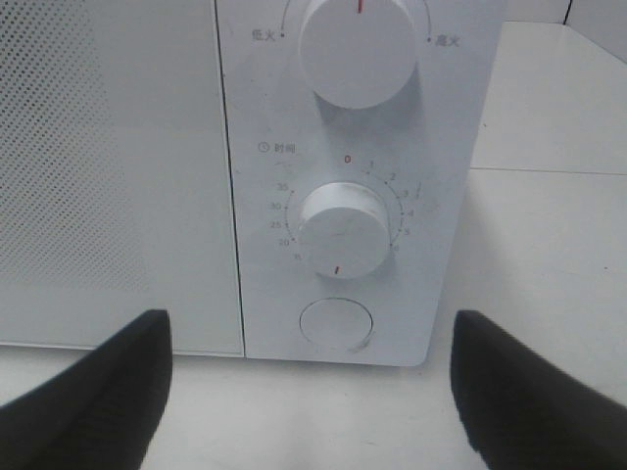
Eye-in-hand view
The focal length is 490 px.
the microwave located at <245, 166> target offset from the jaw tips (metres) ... 0.025 to the left / 0.022 up / 0.087 forward
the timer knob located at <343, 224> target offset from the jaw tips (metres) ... 0.012 to the right / 0.003 up / 0.070 forward
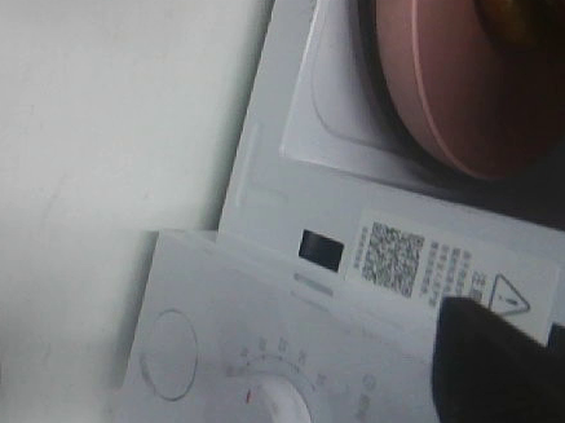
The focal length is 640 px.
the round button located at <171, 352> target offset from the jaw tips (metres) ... 0.017 to the left / 0.100 down / 0.133 forward
